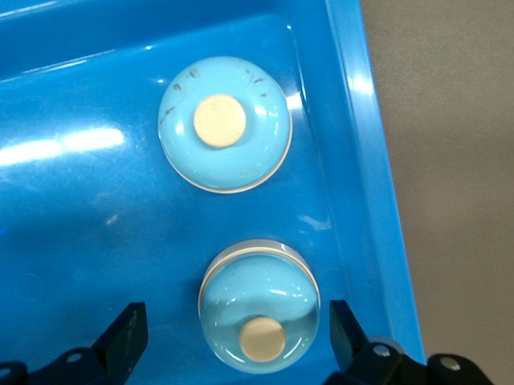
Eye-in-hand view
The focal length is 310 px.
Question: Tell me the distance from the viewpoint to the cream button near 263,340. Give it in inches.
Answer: Approx. 5.3 in.

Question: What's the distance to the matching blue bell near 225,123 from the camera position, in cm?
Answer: Approx. 12.2 cm.

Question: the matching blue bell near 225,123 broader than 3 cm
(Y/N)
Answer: Y.

